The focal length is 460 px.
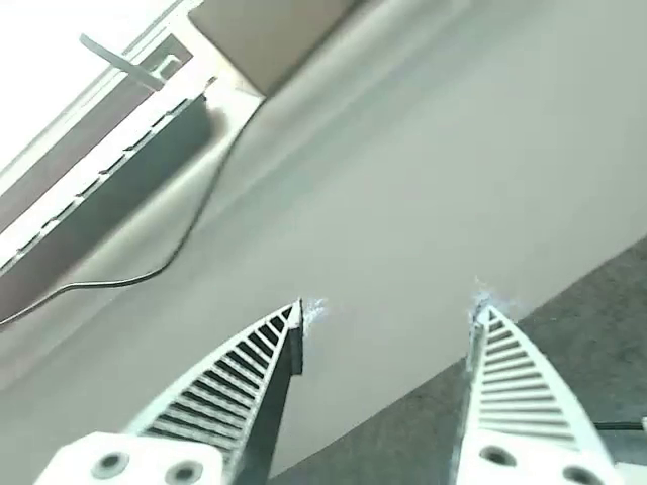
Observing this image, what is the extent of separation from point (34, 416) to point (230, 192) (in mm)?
266

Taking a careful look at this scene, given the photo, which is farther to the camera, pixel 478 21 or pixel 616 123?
pixel 616 123

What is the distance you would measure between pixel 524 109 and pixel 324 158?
133 mm

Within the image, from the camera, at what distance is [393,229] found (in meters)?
0.34

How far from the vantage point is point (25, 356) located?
1.195ft

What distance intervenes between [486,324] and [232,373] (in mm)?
60

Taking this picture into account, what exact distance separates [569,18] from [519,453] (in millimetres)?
282

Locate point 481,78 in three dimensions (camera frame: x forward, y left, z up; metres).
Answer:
(0.284, -0.098, 0.102)

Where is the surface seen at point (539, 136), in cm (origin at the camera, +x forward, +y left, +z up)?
(31.0, -14.6, 7.2)

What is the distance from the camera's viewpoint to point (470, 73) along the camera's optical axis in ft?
0.93

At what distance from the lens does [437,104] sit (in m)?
0.29

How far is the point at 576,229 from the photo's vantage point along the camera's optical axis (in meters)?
0.36

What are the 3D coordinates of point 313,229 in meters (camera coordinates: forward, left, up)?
(0.333, 0.007, 0.010)

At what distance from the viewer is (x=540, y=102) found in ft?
0.97

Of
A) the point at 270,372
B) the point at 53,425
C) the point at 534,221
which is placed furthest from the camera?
the point at 53,425

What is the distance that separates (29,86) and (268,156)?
36.4cm

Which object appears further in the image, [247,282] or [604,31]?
[247,282]

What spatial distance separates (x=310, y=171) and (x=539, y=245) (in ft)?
0.63

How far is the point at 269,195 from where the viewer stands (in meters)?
0.32

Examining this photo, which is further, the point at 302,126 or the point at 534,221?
the point at 534,221

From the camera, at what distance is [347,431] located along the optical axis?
459 millimetres

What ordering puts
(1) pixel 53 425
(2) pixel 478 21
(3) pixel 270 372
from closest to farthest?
1. (3) pixel 270 372
2. (2) pixel 478 21
3. (1) pixel 53 425

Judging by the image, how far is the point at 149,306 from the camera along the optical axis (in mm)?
354
